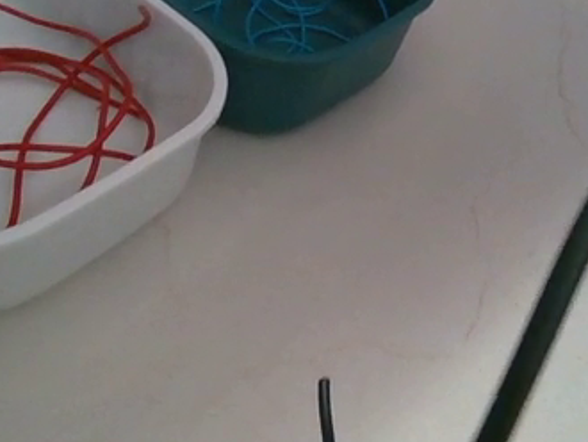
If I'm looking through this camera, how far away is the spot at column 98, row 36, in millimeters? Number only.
362
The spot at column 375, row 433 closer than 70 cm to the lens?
yes
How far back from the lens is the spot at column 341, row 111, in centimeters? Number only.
40.4
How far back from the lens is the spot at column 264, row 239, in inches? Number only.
13.3
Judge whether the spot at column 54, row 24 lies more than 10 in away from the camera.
yes
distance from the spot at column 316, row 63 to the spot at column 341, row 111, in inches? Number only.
3.2
